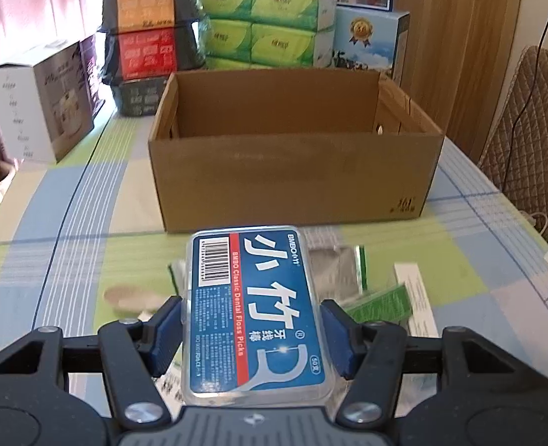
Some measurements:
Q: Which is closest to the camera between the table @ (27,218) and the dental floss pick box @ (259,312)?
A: Looks like the dental floss pick box.
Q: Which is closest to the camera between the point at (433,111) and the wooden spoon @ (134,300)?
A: Looks like the wooden spoon @ (134,300).
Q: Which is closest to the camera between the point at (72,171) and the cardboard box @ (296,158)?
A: Looks like the cardboard box @ (296,158).
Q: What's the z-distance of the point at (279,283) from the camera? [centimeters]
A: Depth: 14.3 cm.
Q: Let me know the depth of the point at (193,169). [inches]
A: I'd say 15.1 in.
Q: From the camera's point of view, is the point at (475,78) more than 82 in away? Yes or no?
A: No
